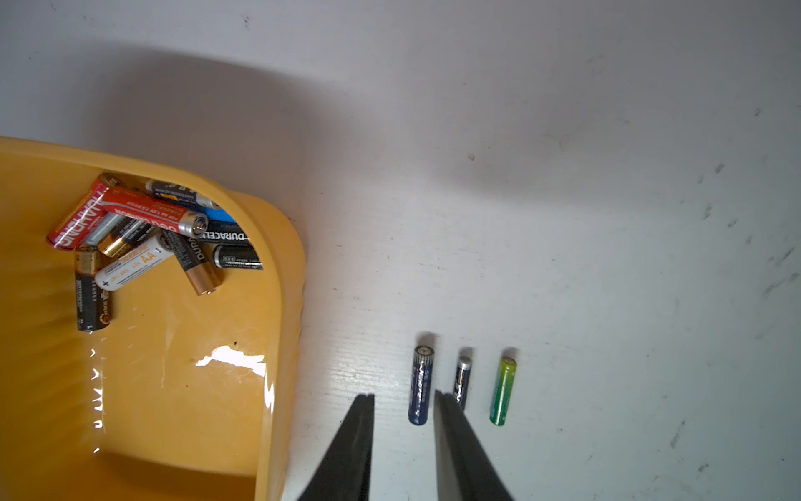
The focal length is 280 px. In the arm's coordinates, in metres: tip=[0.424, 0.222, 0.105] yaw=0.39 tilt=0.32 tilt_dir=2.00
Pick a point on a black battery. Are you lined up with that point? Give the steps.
Black battery: pixel (232, 256)
Where the gripper would land: (402, 310)
Gap right in the picture ≈ -0.102 m
Gap up in the picture ≈ 0.034 m
Picture right, in the arm's axes = (cos(yaw), sin(yaw)) = (cos(0.39), sin(0.39)) = (0.925, 0.380)
Picture up, in the arm's axes = (-sin(yaw), cos(yaw)) = (-0.380, 0.925)
Move = gap right × picture right + gap up × picture up = -0.102 × (0.925, 0.380) + 0.034 × (-0.380, 0.925) = (-0.107, -0.007) m
New position = tip + move = (0.424, 0.222) + (-0.107, -0.007) = (0.317, 0.215) m
Length of the move = √((-0.107)² + (-0.007)²) = 0.107 m
Lined up (within 0.02 m)? 0.107 ≥ 0.02, so no
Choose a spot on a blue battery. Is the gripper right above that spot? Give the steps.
Blue battery: pixel (424, 353)
Where the gripper would land: (402, 310)
Gap right in the picture ≈ 0.014 m
Gap up in the picture ≈ -0.024 m
Picture right, in the arm's axes = (cos(yaw), sin(yaw)) = (cos(0.39), sin(0.39)) = (0.925, 0.380)
Picture up, in the arm's axes = (-sin(yaw), cos(yaw)) = (-0.380, 0.925)
Move = gap right × picture right + gap up × picture up = 0.014 × (0.925, 0.380) + (-0.024) × (-0.380, 0.925) = (0.022, -0.017) m
New position = tip + move = (0.424, 0.222) + (0.022, -0.017) = (0.446, 0.205) m
Length of the move = √(0.022² + (-0.017)²) = 0.028 m
Lined up (within 0.02 m)? 0.028 ≥ 0.02, so no
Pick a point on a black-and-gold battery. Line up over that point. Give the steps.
Black-and-gold battery: pixel (93, 310)
Where the gripper would land: (402, 310)
Gap right in the picture ≈ -0.193 m
Gap up in the picture ≈ 0.001 m
Picture right, in the arm's axes = (cos(yaw), sin(yaw)) = (cos(0.39), sin(0.39)) = (0.925, 0.380)
Picture up, in the arm's axes = (-sin(yaw), cos(yaw)) = (-0.380, 0.925)
Move = gap right × picture right + gap up × picture up = -0.193 × (0.925, 0.380) + 0.001 × (-0.380, 0.925) = (-0.179, -0.072) m
New position = tip + move = (0.424, 0.222) + (-0.179, -0.072) = (0.245, 0.150) m
Length of the move = √((-0.179)² + (-0.072)²) = 0.193 m
Lined up before moving (within 0.02 m)? 0.193 ≥ 0.02, so no
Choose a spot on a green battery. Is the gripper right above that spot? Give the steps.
Green battery: pixel (507, 369)
Where the gripper would land: (402, 310)
Gap right in the picture ≈ 0.069 m
Gap up in the picture ≈ -0.035 m
Picture right, in the arm's axes = (cos(yaw), sin(yaw)) = (cos(0.39), sin(0.39)) = (0.925, 0.380)
Picture up, in the arm's axes = (-sin(yaw), cos(yaw)) = (-0.380, 0.925)
Move = gap right × picture right + gap up × picture up = 0.069 × (0.925, 0.380) + (-0.035) × (-0.380, 0.925) = (0.077, -0.006) m
New position = tip + move = (0.424, 0.222) + (0.077, -0.006) = (0.501, 0.216) m
Length of the move = √(0.077² + (-0.006)²) = 0.077 m
Lined up (within 0.02 m)? 0.077 ≥ 0.02, so no
